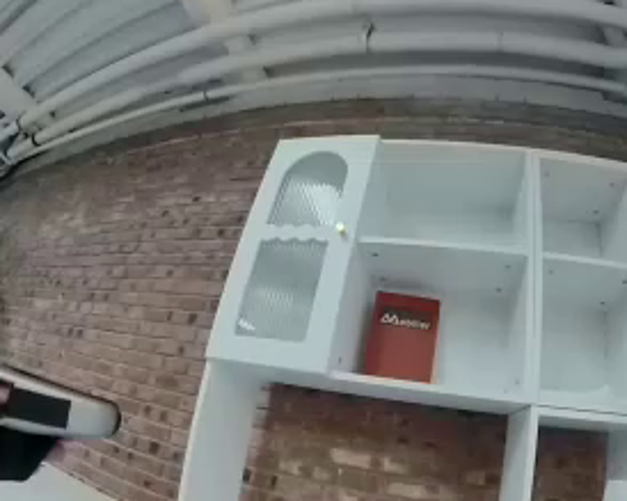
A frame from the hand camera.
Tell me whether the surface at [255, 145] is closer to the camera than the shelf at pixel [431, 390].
no

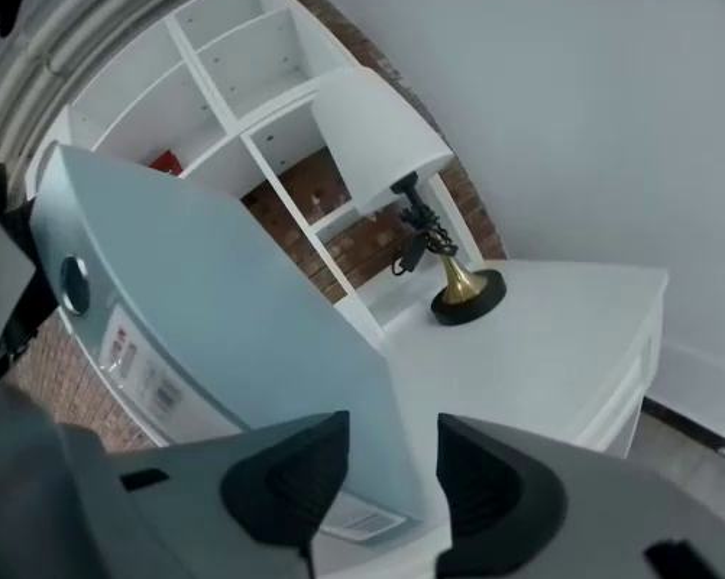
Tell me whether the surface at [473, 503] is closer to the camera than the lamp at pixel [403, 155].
yes

